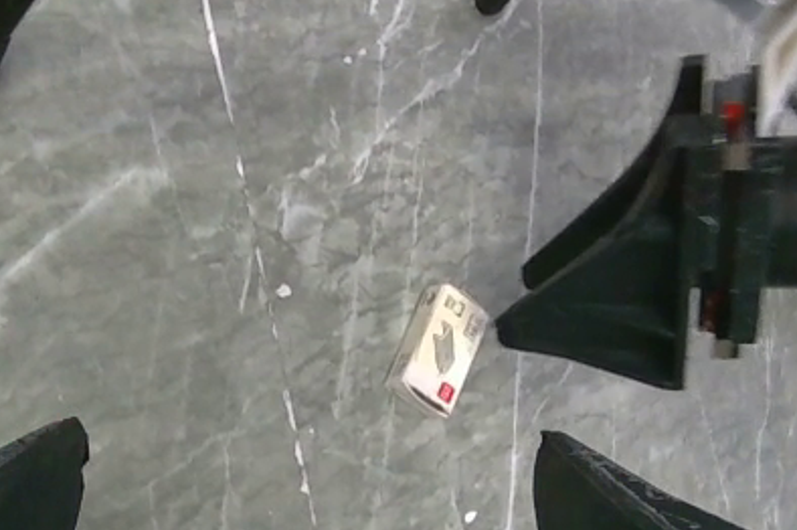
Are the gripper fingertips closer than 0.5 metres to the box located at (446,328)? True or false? true
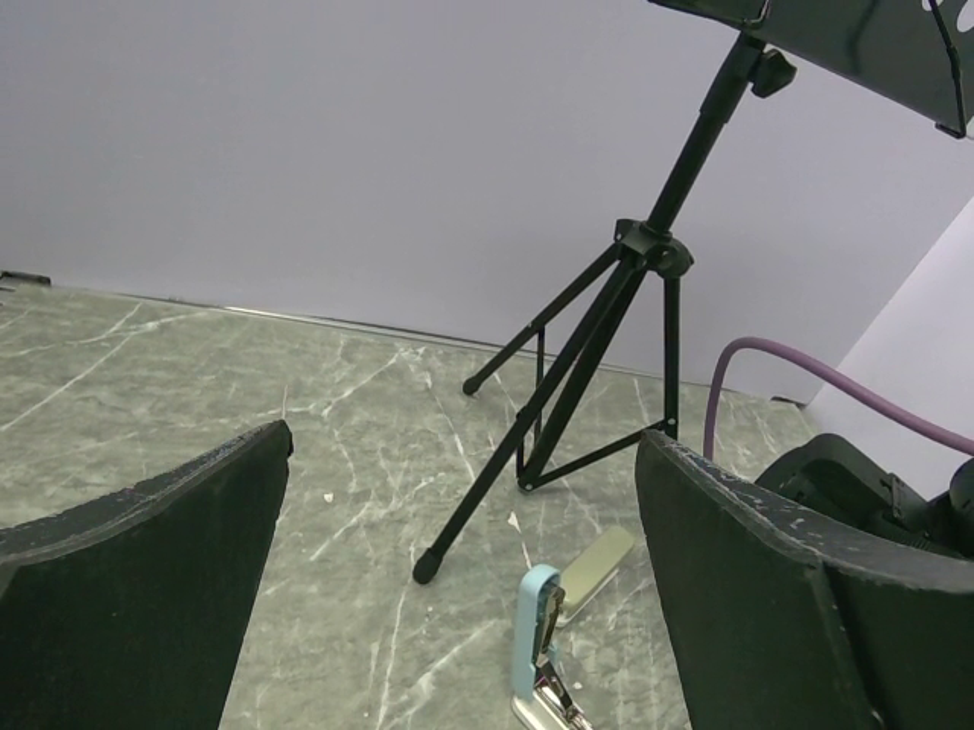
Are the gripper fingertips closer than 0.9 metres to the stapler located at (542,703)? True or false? true
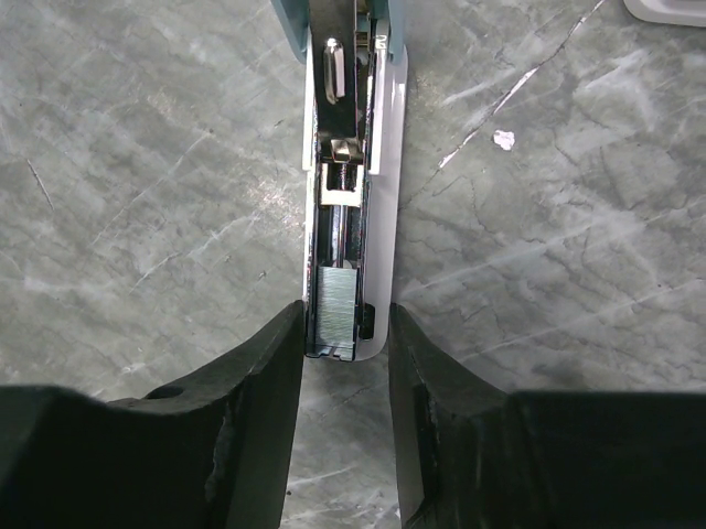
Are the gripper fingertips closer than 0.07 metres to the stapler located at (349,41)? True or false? false
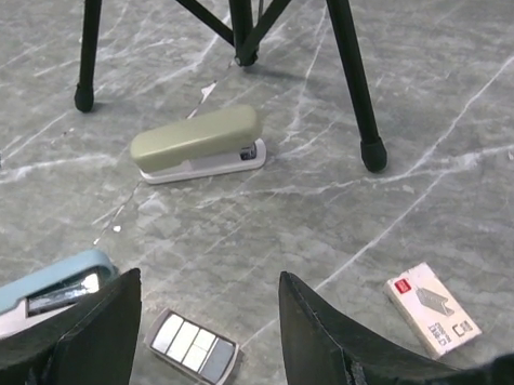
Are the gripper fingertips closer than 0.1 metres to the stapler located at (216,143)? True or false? false
